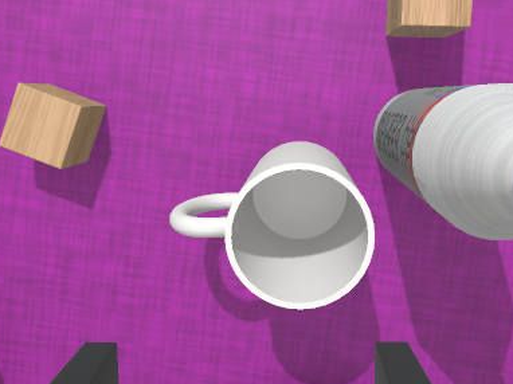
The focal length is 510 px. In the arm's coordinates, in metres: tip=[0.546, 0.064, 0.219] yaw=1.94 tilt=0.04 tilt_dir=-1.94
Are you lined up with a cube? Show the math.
Cube: at (51, 125)
Where the gripper would land: (279, 201)
Error right in the image ~ -0.133 m
Error up in the image ~ 0.053 m
Image right, in the arm's axes = (cos(yaw), sin(yaw)) = (cos(1.94), sin(1.94)) = (-0.361, 0.933)
Image up, in the arm's axes = (-sin(yaw), cos(yaw)) = (-0.933, -0.361)
Move = error right * image right + error up * image up = -0.133 * (-0.361, 0.933) + 0.053 * (-0.933, -0.361) = (-0.001, -0.143) m
Goal = tip + move = (0.546, 0.064) + (-0.001, -0.143) = (0.545, -0.079) m
Distance to move = sqrt((-0.001)**2 + (-0.143)**2) = 0.143 m
Lined up (within 0.02 m)? 0.143 >= 0.02, so no
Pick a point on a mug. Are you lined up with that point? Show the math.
Mug: at (290, 227)
Where the gripper would land: (279, 201)
Error right in the image ~ 0.007 m
Error up in the image ~ -0.017 m
Image right, in the arm's axes = (cos(yaw), sin(yaw)) = (cos(1.94), sin(1.94)) = (-0.361, 0.933)
Image up, in the arm's axes = (-sin(yaw), cos(yaw)) = (-0.933, -0.361)
Move = error right * image right + error up * image up = 0.007 * (-0.361, 0.933) + (-0.017) * (-0.933, -0.361) = (0.013, 0.013) m
Goal = tip + move = (0.546, 0.064) + (0.013, 0.013) = (0.559, 0.077) m
Distance to move = sqrt(0.013**2 + 0.013**2) = 0.018 m
Lined up (within 0.02 m)? 0.018 < 0.02, so yes
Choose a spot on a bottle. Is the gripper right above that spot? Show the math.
Bottle: at (498, 161)
Where the gripper would land: (279, 201)
Error right in the image ~ 0.078 m
Error up in the image ~ 0.049 m
Image right, in the arm's axes = (cos(yaw), sin(yaw)) = (cos(1.94), sin(1.94)) = (-0.361, 0.933)
Image up, in the arm's axes = (-sin(yaw), cos(yaw)) = (-0.933, -0.361)
Move = error right * image right + error up * image up = 0.078 * (-0.361, 0.933) + 0.049 * (-0.933, -0.361) = (-0.074, 0.055) m
Goal = tip + move = (0.546, 0.064) + (-0.074, 0.055) = (0.472, 0.119) m
Distance to move = sqrt((-0.074)**2 + 0.055**2) = 0.092 m
Lined up (within 0.02 m)? 0.092 >= 0.02, so no
